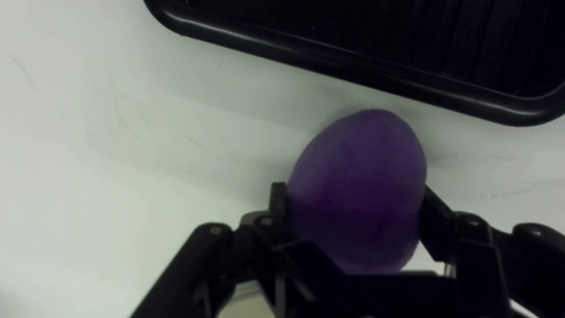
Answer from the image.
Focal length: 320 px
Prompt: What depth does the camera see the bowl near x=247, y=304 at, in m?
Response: About 0.164 metres.

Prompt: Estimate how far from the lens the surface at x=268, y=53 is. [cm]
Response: 17.0 centimetres or so.

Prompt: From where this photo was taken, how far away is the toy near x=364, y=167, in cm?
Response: The camera is 14.3 centimetres from the toy near x=364, y=167.

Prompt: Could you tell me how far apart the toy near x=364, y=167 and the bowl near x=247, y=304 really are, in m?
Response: I get 0.091 metres.

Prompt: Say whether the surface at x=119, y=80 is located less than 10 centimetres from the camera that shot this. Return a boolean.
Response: False

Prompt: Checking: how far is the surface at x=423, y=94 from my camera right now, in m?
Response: I'd estimate 0.165 metres.

